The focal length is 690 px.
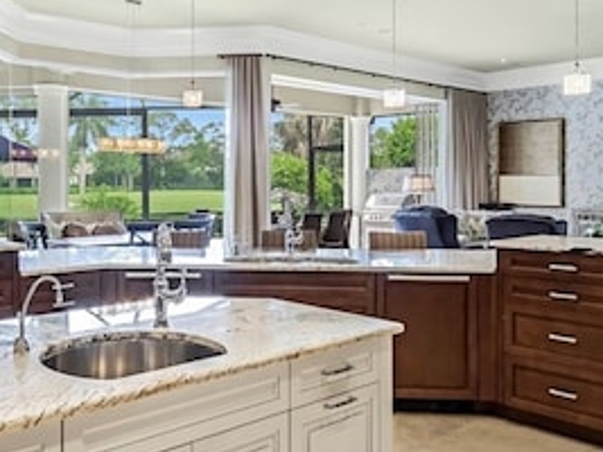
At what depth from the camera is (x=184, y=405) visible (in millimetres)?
1746

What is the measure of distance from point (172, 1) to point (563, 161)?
692 cm

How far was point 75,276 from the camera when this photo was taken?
12.9 feet

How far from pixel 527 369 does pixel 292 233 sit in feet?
5.12

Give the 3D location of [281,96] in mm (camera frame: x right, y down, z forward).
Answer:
(-372, -2085, 11000)

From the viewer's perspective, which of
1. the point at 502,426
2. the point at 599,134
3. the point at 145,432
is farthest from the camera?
the point at 599,134

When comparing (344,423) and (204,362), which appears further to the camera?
(344,423)

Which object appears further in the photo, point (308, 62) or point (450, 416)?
point (308, 62)

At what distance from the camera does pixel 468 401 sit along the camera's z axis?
416 centimetres

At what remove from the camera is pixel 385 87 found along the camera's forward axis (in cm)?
1011

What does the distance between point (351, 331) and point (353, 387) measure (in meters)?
0.18

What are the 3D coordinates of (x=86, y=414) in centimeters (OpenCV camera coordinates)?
(-49, 42, 152)

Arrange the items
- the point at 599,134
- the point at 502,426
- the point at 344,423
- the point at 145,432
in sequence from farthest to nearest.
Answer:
the point at 599,134
the point at 502,426
the point at 344,423
the point at 145,432

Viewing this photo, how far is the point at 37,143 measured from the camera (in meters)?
8.68

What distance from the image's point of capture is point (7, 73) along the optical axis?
7920 millimetres

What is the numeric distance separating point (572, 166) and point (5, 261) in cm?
926

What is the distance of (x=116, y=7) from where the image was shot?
7060 millimetres

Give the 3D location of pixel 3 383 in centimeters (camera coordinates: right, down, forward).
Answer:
(-72, 38, 159)

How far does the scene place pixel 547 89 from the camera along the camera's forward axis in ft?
36.8

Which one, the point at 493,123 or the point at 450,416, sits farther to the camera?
the point at 493,123

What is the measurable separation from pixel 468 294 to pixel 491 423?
709 millimetres

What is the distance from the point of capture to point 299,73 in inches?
342

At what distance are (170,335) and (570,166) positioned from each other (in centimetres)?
1001
